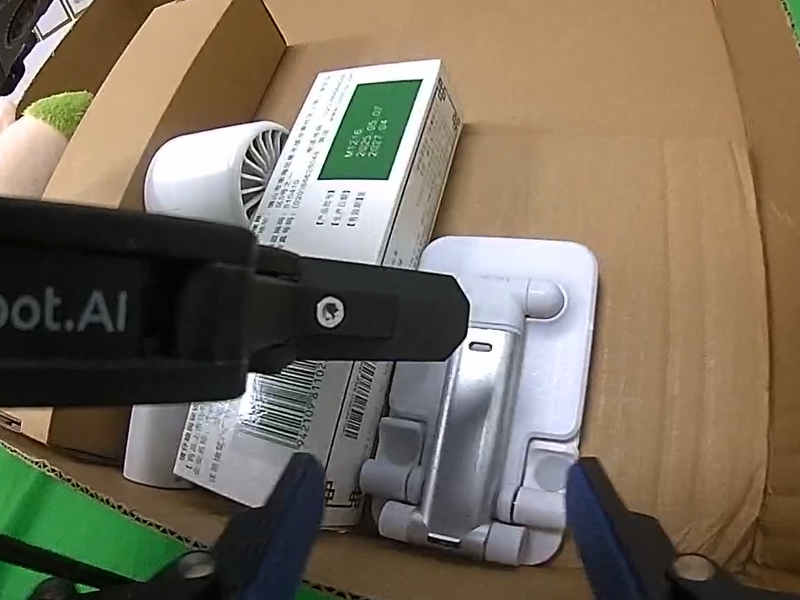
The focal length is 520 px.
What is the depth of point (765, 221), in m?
0.16
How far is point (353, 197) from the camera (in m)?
0.17
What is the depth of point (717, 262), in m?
0.17
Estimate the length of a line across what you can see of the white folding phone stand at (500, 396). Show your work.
Real size ≈ 6.0 cm
Endpoints: (394, 376), (582, 412)
Size in the image = √((582 − 394)² + (412 − 376)²) = 191 px
